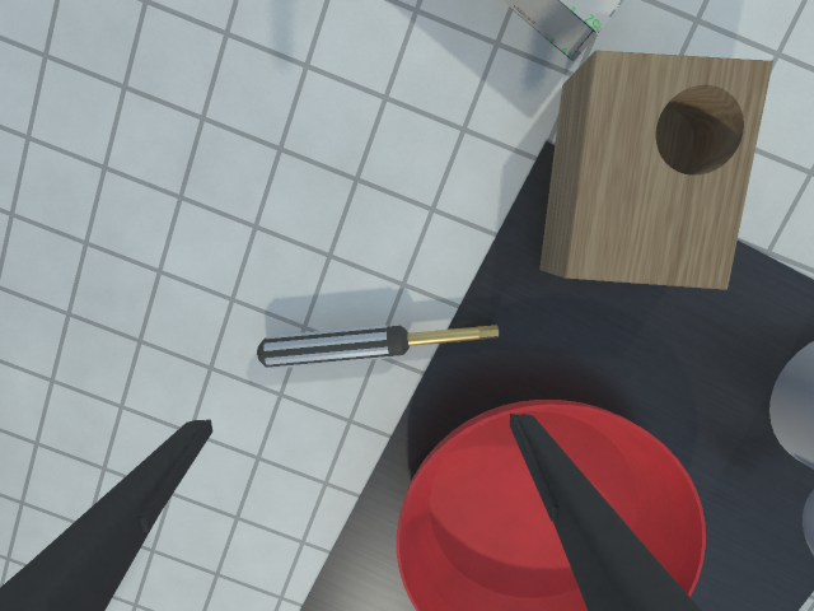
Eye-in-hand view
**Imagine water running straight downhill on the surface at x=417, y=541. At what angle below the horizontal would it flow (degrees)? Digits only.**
57

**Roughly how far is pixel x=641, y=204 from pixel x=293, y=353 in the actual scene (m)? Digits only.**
0.168

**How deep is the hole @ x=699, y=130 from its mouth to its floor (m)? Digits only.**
0.030

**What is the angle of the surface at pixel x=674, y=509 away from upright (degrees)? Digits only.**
26

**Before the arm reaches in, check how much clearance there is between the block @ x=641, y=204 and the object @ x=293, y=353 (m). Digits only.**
0.035

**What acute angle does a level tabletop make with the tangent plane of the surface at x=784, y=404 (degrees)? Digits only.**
90

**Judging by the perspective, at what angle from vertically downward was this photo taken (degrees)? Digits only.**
10

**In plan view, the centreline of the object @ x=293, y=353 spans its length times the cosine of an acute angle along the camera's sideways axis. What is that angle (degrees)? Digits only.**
6

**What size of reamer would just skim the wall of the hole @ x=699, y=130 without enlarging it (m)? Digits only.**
0.033

